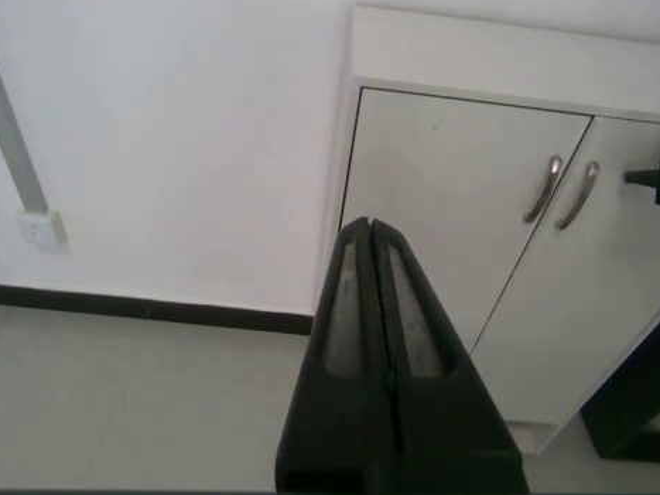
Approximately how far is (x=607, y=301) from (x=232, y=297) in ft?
2.46

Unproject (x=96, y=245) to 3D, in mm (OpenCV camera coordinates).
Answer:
(-492, -4, 976)

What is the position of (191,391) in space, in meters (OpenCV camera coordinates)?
(-0.303, 0.314, 1.007)

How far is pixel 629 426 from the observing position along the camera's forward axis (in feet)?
2.87

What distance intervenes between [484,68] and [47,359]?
104.9cm

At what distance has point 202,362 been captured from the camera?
1053 mm

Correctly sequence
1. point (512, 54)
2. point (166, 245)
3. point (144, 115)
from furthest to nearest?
1. point (166, 245)
2. point (144, 115)
3. point (512, 54)

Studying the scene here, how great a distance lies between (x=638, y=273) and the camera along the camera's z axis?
620 millimetres

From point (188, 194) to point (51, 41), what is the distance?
0.32 m

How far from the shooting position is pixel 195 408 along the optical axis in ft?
3.22

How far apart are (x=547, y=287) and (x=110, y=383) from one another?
892 millimetres

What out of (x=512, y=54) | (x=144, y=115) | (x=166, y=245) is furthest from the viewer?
(x=166, y=245)

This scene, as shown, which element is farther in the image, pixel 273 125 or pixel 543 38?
pixel 273 125

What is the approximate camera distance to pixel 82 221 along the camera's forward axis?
3.072ft

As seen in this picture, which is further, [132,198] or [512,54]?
[132,198]

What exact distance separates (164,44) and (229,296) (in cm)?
55.5

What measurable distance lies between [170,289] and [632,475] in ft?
3.65

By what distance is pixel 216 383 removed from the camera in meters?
1.02

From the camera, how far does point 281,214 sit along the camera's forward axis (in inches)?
35.79

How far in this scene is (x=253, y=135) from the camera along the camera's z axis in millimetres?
800

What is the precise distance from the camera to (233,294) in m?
1.07

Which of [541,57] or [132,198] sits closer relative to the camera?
[541,57]

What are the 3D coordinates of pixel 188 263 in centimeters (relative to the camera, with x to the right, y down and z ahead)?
(-30.7, 3.6, 100.6)
